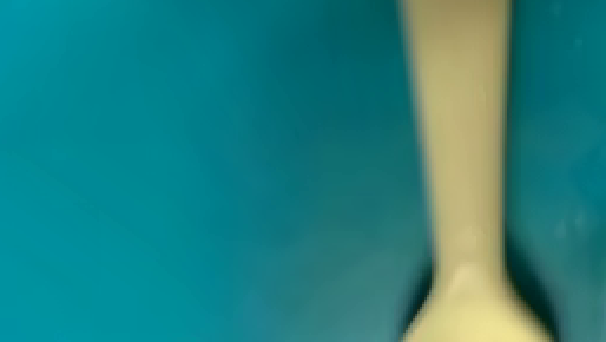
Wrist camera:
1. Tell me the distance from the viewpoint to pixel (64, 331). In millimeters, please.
approx. 180mm
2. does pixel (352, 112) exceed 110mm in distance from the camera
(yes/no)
yes
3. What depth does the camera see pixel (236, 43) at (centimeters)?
approx. 14.4cm
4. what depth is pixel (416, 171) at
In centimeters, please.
approx. 14.4cm
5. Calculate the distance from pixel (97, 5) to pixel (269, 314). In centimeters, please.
approx. 6.9cm
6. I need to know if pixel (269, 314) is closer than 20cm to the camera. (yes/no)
yes
